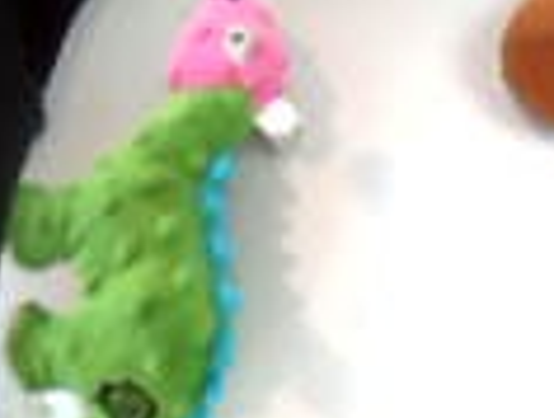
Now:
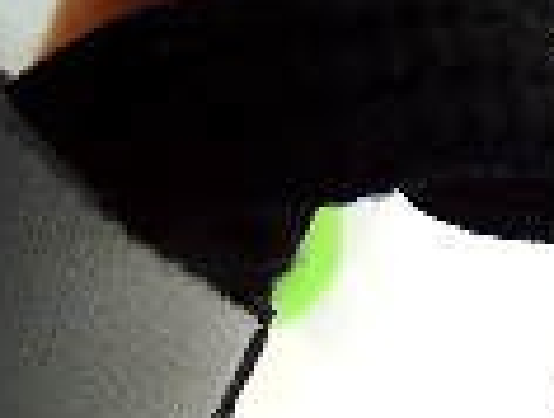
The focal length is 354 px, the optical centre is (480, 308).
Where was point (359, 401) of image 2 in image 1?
out of view
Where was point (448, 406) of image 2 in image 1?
out of view
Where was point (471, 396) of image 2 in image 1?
out of view
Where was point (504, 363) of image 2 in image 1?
out of view
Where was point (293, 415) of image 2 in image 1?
out of view
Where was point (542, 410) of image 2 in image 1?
out of view
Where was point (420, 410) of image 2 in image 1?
out of view
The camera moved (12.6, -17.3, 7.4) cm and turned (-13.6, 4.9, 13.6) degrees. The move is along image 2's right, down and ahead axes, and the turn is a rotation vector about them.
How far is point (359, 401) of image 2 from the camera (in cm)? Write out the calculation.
Same point in image 1: out of view, so can't triangulate
Estimated depth ≈ 17.0 cm
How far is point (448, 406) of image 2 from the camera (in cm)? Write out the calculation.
Same point in image 1: out of view, so can't triangulate
Estimated depth ≈ 19.1 cm
